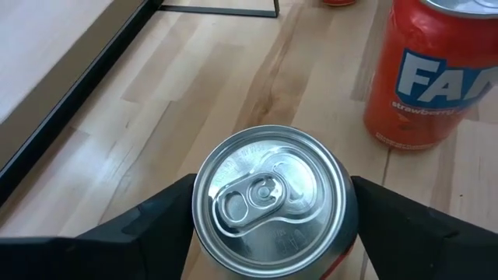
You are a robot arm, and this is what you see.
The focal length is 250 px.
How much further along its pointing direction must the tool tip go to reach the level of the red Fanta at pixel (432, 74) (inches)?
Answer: 1.4 inches
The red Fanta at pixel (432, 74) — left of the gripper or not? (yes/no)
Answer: no
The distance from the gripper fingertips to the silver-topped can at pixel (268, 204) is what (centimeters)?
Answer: 2.5 centimeters
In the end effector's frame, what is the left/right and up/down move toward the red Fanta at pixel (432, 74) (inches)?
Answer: right: 3.2 inches, up: 1.8 inches
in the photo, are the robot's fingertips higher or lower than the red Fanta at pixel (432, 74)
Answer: lower
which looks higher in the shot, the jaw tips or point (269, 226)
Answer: the jaw tips
